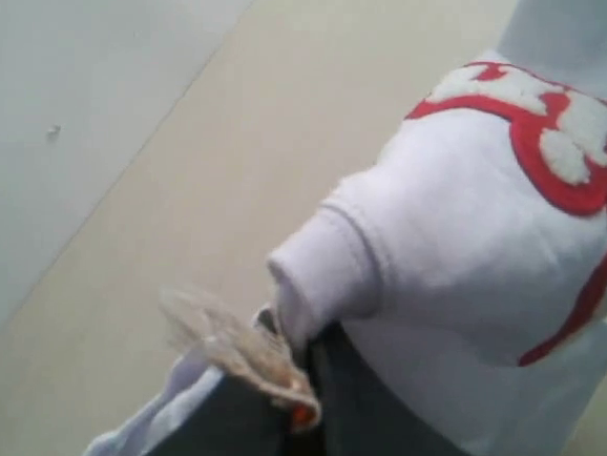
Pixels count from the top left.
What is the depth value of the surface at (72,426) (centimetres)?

The camera is 60 centimetres from the surface at (72,426).

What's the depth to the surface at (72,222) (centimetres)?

I'd say 76 centimetres.

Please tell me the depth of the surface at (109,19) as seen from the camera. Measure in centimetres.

Close to 67 centimetres.

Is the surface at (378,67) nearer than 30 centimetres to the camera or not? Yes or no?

no

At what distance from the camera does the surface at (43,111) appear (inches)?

About 26 inches from the camera.

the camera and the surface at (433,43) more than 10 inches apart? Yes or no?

yes

